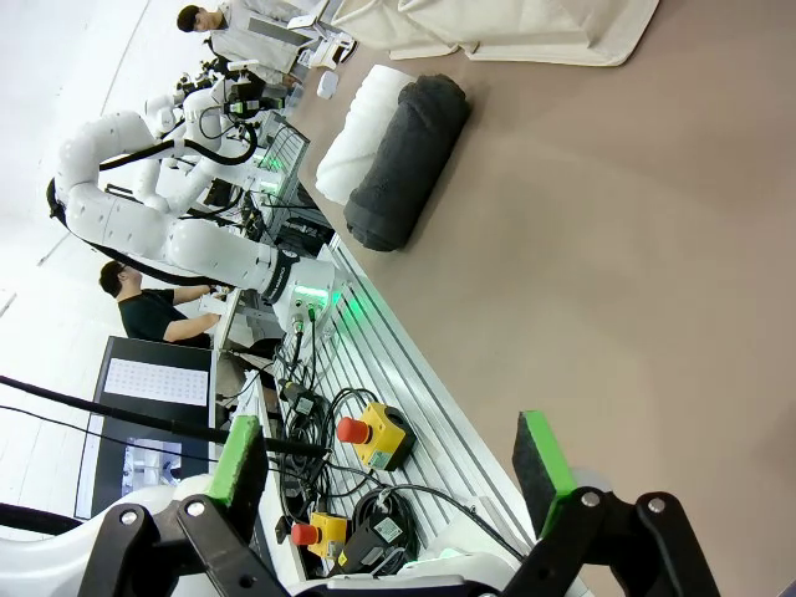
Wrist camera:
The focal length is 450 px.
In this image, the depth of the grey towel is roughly 46.9 cm.
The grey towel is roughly 7.7 cm across.
